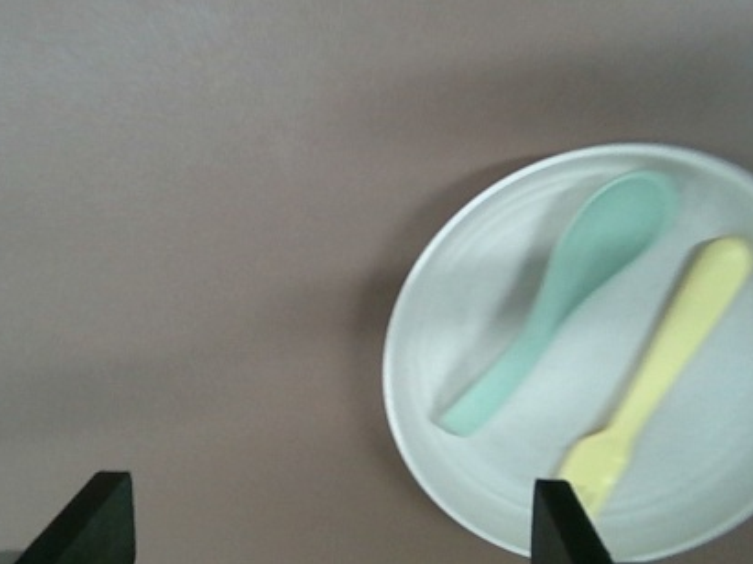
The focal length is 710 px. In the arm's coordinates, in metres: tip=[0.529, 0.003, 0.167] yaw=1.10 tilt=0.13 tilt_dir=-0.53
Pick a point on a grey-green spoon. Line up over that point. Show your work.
Grey-green spoon: pixel (631, 209)
Going straight down, the gripper lands at: (358, 307)
Error right in the picture ≈ 0.119 m
Error up in the picture ≈ 0.047 m
Picture right, in the arm's axes = (cos(yaw), sin(yaw)) = (cos(1.10), sin(1.10)) = (0.454, 0.891)
Picture up, in the arm's axes = (-sin(yaw), cos(yaw)) = (-0.891, 0.454)
Move = error right * picture right + error up * picture up = 0.119 * (0.454, 0.891) + 0.047 * (-0.891, 0.454) = (0.012, 0.127) m
Target = tip + move = (0.529, 0.003) + (0.012, 0.127) = (0.541, 0.130) m
Length of the move = sqrt(0.012^2 + 0.127^2) = 0.128 m
Lined up before moving (within 0.02 m)? 0.128 >= 0.02, so no
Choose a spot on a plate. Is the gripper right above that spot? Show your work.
Plate: pixel (741, 423)
Going straight down, the gripper lands at: (358, 307)
Error right in the picture ≈ 0.183 m
Error up in the picture ≈ -0.060 m
Picture right, in the arm's axes = (cos(yaw), sin(yaw)) = (cos(1.10), sin(1.10)) = (0.454, 0.891)
Picture up, in the arm's axes = (-sin(yaw), cos(yaw)) = (-0.891, 0.454)
Move = error right * picture right + error up * picture up = 0.183 * (0.454, 0.891) + (-0.060) * (-0.891, 0.454) = (0.137, 0.136) m
Target = tip + move = (0.529, 0.003) + (0.137, 0.136) = (0.666, 0.139) m
Length of the move = sqrt(0.137^2 + 0.136^2) = 0.193 m
Lined up (within 0.02 m)? 0.193 >= 0.02, so no
